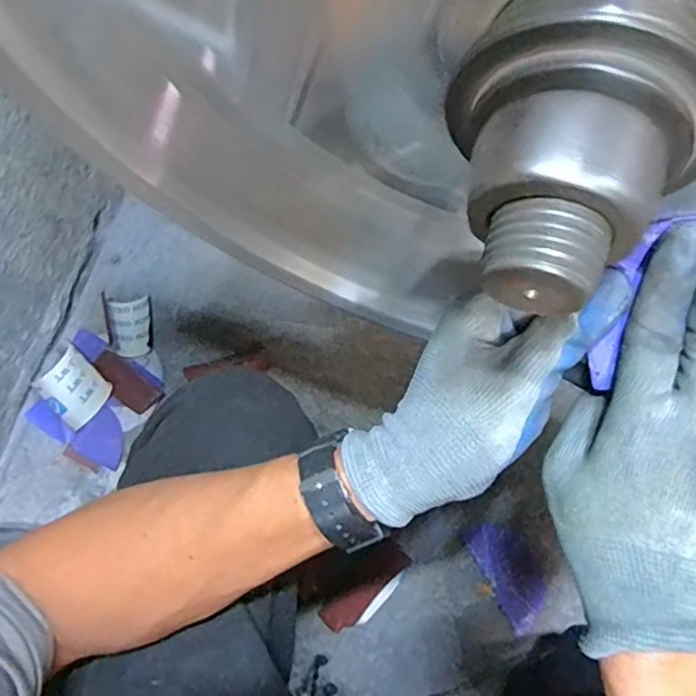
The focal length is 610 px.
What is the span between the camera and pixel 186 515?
33.4cm

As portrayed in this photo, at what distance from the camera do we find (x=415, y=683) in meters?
0.761

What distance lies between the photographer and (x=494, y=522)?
80.3cm

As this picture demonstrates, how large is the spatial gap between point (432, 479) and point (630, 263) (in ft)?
0.445

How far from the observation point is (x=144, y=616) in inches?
13.27

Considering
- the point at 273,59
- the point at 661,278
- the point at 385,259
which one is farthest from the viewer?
the point at 385,259

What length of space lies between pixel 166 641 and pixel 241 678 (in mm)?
60

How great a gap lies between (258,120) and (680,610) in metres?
0.353

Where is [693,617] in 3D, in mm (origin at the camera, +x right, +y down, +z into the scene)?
(152, 118, 270)

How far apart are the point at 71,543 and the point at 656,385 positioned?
0.312 m

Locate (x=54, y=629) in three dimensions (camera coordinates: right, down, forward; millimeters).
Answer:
(-158, 151, 331)

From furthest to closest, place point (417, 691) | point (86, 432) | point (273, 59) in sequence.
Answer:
point (86, 432), point (417, 691), point (273, 59)

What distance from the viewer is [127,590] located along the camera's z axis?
0.330m

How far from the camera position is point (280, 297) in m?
0.904

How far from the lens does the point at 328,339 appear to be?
87.9cm

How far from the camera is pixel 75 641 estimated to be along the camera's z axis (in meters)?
0.336

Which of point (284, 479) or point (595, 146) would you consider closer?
point (595, 146)

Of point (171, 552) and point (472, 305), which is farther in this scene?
point (171, 552)

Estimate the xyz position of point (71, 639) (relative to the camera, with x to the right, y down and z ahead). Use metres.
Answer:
(-0.151, 0.159, 0.335)

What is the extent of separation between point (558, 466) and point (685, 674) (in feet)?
0.336

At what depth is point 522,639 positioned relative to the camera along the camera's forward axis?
0.766 m

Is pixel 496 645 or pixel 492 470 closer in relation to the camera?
pixel 492 470

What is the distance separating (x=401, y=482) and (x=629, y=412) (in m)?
0.109
